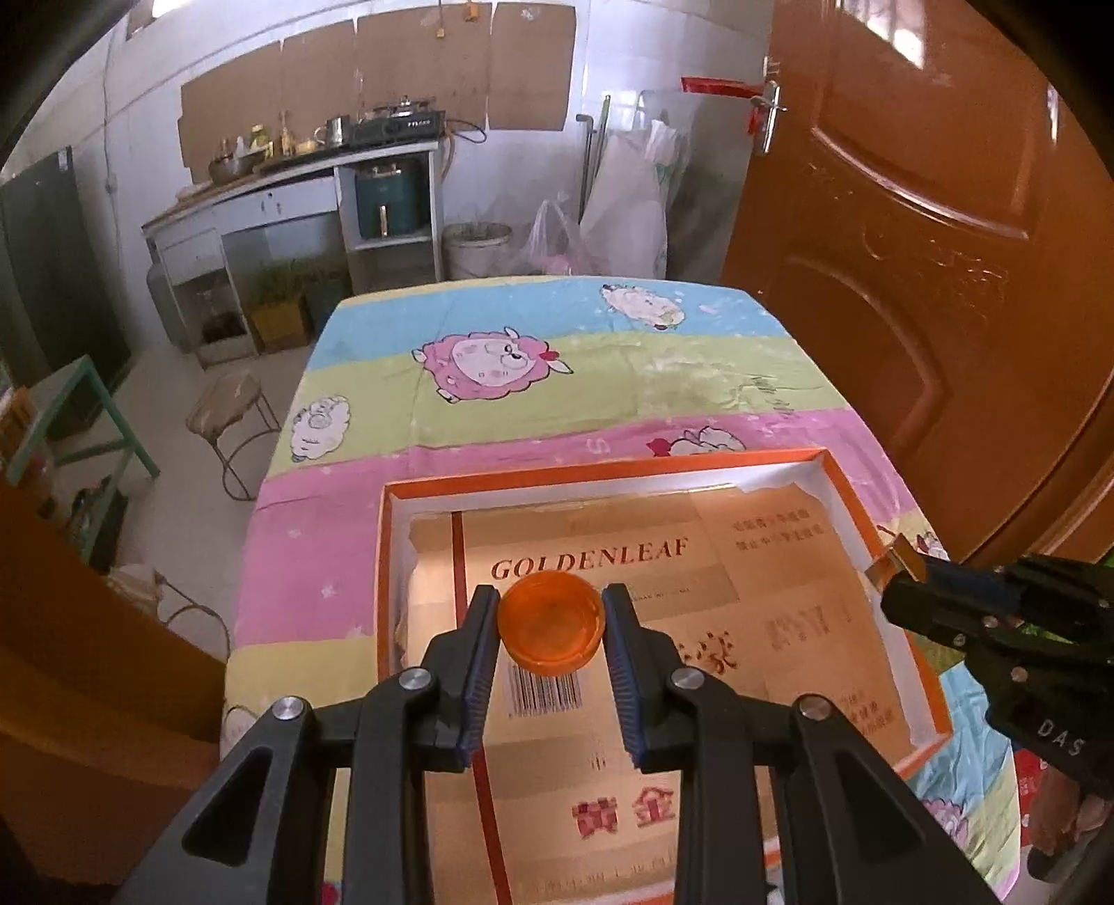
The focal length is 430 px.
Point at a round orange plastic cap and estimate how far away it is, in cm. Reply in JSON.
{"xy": [550, 630], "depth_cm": 11.6}
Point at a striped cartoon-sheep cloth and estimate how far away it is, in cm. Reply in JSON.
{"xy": [558, 362], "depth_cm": 35.9}
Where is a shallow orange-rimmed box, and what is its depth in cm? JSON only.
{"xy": [846, 498], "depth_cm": 25.0}
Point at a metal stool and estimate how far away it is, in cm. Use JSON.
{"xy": [234, 410], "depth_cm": 84.9}
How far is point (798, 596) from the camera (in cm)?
22.4
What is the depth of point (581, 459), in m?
0.289
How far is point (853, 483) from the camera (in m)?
0.297
